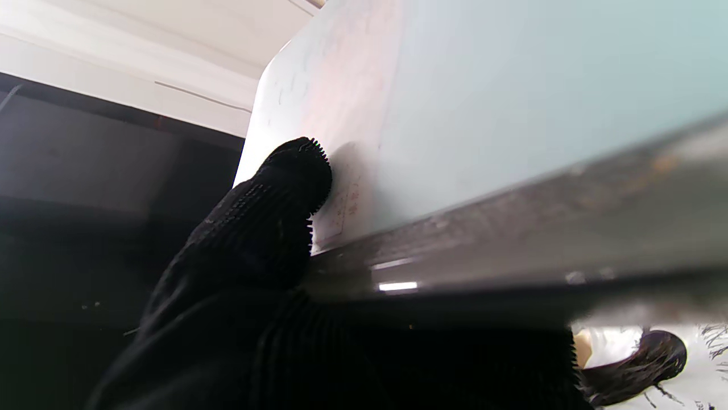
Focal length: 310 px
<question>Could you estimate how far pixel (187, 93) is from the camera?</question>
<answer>I'd estimate 72.8 cm.</answer>
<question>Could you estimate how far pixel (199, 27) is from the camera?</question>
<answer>I'd estimate 60.0 cm.</answer>
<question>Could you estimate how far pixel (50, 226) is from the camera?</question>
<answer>I'd estimate 159.2 cm.</answer>
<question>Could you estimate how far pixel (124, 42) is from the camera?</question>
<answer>I'd estimate 59.8 cm.</answer>
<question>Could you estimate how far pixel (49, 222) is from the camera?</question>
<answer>I'd estimate 157.3 cm.</answer>
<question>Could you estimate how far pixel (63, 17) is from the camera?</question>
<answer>I'd estimate 53.6 cm.</answer>
